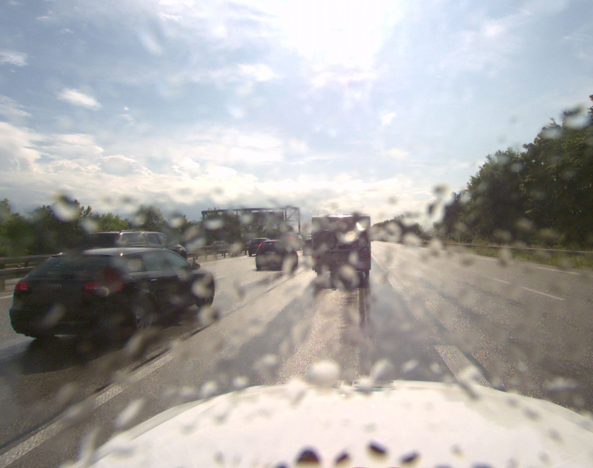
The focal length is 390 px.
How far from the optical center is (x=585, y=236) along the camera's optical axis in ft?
69.5

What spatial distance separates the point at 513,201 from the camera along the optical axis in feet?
110

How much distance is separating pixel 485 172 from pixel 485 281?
27.9 meters

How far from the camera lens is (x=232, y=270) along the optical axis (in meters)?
19.9

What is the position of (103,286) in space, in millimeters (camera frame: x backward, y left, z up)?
(-5901, 2609, -729)

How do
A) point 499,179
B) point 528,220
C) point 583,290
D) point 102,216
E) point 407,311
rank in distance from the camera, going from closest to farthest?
point 407,311, point 583,290, point 528,220, point 499,179, point 102,216

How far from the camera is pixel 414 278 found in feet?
44.6

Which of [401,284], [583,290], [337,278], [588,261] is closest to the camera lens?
[583,290]

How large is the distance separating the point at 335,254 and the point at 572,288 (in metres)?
7.46

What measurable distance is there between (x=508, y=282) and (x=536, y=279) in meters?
1.53

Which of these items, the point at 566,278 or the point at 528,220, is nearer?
the point at 566,278

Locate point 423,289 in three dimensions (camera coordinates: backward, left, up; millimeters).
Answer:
(-10516, -3664, -1562)

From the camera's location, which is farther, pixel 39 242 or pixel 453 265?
pixel 39 242

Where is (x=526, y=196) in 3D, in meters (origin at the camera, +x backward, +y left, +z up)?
(-29.42, -19.10, 3.05)

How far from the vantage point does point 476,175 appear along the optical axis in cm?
3972

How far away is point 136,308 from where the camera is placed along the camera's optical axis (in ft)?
20.8

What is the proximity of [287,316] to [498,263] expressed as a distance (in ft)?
54.3

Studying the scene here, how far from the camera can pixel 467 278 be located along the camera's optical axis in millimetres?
13073

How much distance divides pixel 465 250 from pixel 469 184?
900 centimetres

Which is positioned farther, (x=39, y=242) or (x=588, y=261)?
(x=39, y=242)

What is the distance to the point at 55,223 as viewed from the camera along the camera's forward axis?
51.3 metres

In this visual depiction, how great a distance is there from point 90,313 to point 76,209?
5944cm

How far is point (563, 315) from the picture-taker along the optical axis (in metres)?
6.49
